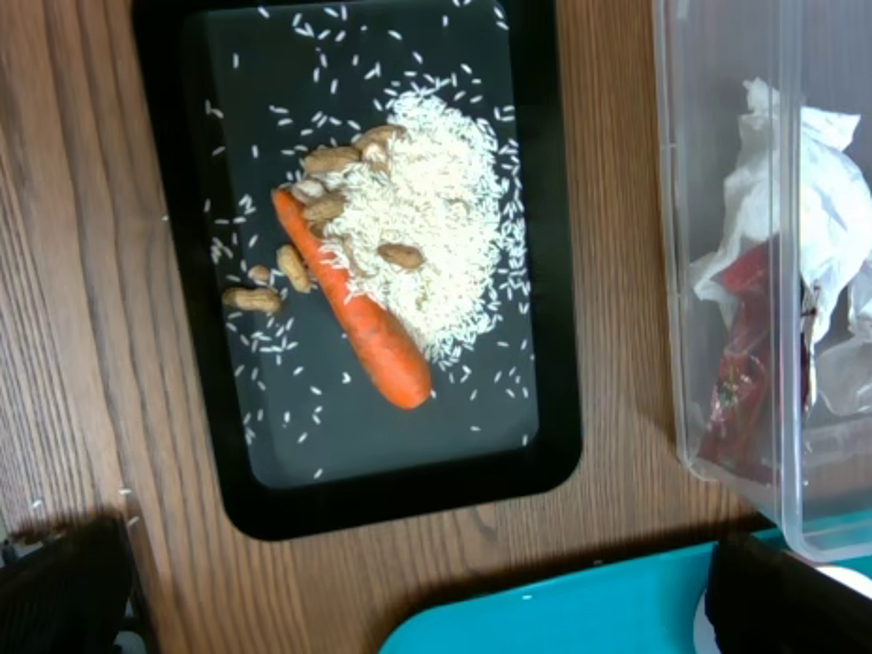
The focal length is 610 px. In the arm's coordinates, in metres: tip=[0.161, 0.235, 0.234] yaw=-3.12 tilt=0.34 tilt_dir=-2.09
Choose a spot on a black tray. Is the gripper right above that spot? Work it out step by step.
Black tray: pixel (384, 463)
Going straight down, the gripper lands at: (339, 331)
Offset right in the image ≈ 0.023 m
Offset up in the image ≈ -0.077 m
Image right, in the arm's axes = (cos(yaw), sin(yaw)) = (cos(-3.12), sin(-3.12)) = (-1.000, -0.022)
Image up, in the arm's axes = (-sin(yaw), cos(yaw)) = (0.022, -1.000)
Move = offset right · image right + offset up · image up = 0.023 · (-1.000, -0.022) + (-0.077) · (0.022, -1.000) = (-0.025, 0.076) m
New position = tip + move = (0.161, 0.235) + (-0.025, 0.076) = (0.136, 0.311) m
Distance to move = √((-0.025)² + 0.076²) = 0.080 m
Lined up (within 0.02 m)? 0.080 ≥ 0.02, so no
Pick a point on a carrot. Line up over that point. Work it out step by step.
Carrot: pixel (391, 359)
Going straight down, the gripper lands at: (339, 331)
Offset right in the image ≈ 0.025 m
Offset up in the image ≈ -0.013 m
Image right, in the arm's axes = (cos(yaw), sin(yaw)) = (cos(-3.12), sin(-3.12)) = (-1.000, -0.022)
Image up, in the arm's axes = (-sin(yaw), cos(yaw)) = (0.022, -1.000)
Move = offset right · image right + offset up · image up = 0.025 · (-1.000, -0.022) + (-0.013) · (0.022, -1.000) = (-0.025, 0.012) m
New position = tip + move = (0.161, 0.235) + (-0.025, 0.012) = (0.136, 0.247) m
Distance to move = √((-0.025)² + 0.012²) = 0.028 m
Lined up already (within 0.02 m)? 0.028 ≥ 0.02, so no
